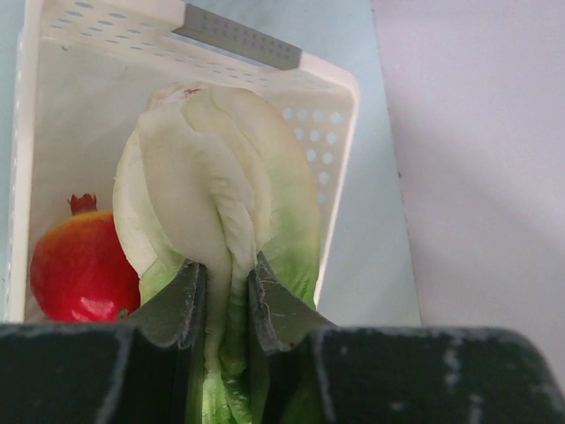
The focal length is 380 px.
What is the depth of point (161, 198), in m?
0.12
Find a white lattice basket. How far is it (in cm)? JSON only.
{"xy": [106, 49], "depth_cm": 22.9}
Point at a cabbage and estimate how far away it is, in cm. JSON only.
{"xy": [214, 203], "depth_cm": 12.0}
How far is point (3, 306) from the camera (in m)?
0.23
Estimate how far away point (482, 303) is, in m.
0.53
